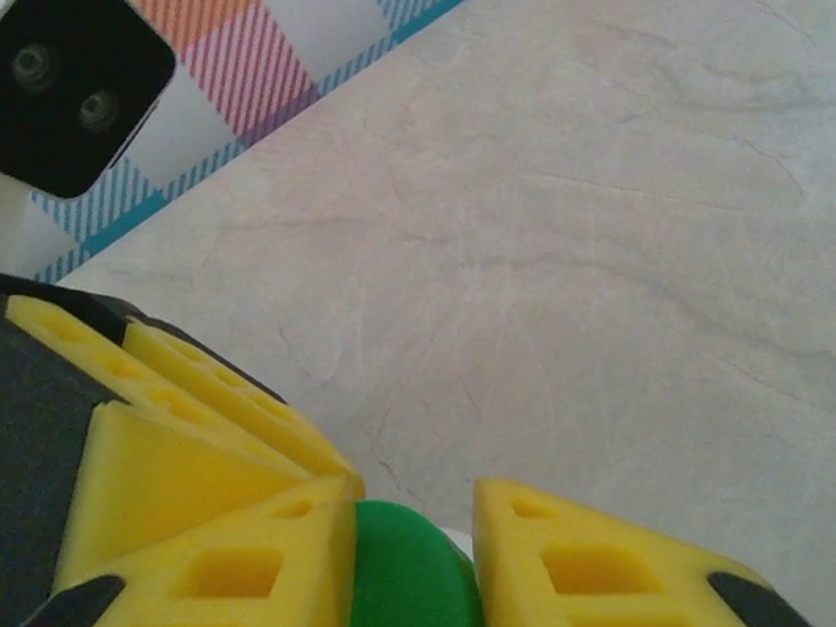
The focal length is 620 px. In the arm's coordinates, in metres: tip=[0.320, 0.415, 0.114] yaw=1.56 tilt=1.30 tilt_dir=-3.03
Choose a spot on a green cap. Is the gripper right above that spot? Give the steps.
Green cap: at (406, 599)
Spot straight below the gripper: (413, 513)
Error right in the picture: about -0.001 m
Error up in the picture: about -0.013 m
Picture right, in the arm's axes = (cos(yaw), sin(yaw)) = (cos(1.56), sin(1.56)) = (0.011, 1.000)
Picture up, in the arm's axes = (-sin(yaw), cos(yaw)) = (-1.000, 0.011)
Move = error right * picture right + error up * picture up = -0.001 * (0.011, 1.000) + (-0.013) * (-1.000, 0.011) = (0.013, -0.001) m
Target = tip + move = (0.320, 0.415) + (0.013, -0.001) = (0.333, 0.414) m
Length of the move = sqrt(0.013^2 + (-0.001)^2) = 0.013 m
Lined up (within 0.02 m)? 0.013 < 0.02, so yes
